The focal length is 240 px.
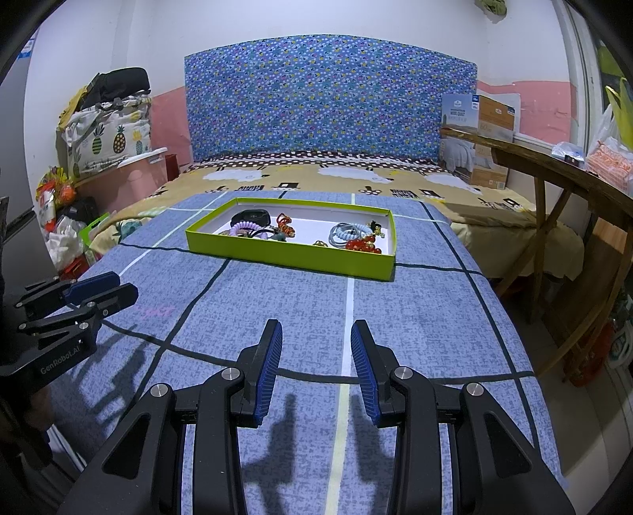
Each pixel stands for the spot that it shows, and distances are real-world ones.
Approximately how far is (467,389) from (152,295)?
11.88 inches

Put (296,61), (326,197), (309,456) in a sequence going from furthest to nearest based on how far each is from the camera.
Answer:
1. (296,61)
2. (326,197)
3. (309,456)

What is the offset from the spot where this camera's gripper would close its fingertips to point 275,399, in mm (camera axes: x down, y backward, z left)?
(57, -21, 29)

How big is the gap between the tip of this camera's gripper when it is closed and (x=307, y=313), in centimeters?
9.9

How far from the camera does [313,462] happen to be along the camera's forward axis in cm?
11.2

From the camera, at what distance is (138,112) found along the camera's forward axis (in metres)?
0.787

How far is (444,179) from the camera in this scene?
1.093 metres

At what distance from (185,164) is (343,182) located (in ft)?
3.982

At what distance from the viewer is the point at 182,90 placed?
1155 millimetres

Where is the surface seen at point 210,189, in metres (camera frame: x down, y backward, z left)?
(-0.293, -0.845, 0.403)

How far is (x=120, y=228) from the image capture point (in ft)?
2.097

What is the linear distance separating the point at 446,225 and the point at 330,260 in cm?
28.0

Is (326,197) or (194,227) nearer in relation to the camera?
(194,227)

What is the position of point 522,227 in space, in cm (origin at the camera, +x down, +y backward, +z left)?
(-13.0, -59.6, -70.4)

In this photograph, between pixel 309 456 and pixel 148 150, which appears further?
pixel 148 150

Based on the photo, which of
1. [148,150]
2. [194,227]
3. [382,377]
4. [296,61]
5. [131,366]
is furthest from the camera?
[296,61]

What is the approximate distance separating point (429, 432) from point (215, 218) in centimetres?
40.2

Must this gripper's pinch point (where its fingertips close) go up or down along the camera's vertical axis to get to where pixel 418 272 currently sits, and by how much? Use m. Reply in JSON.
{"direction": "up", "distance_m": 0.029}

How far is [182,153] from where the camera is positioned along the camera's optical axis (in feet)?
4.593

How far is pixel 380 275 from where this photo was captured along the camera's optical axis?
268 mm

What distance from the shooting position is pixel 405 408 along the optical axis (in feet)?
0.206

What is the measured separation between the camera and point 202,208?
1.578 feet

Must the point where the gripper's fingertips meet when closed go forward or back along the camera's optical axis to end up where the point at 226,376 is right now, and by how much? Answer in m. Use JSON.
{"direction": "back", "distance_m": 0.058}

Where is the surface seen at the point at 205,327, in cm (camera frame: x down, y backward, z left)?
(5.7, -20.6, 10.1)

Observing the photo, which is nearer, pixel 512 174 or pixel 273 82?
pixel 512 174

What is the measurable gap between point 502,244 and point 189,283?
0.819 metres

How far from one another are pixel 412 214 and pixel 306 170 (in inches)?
30.14
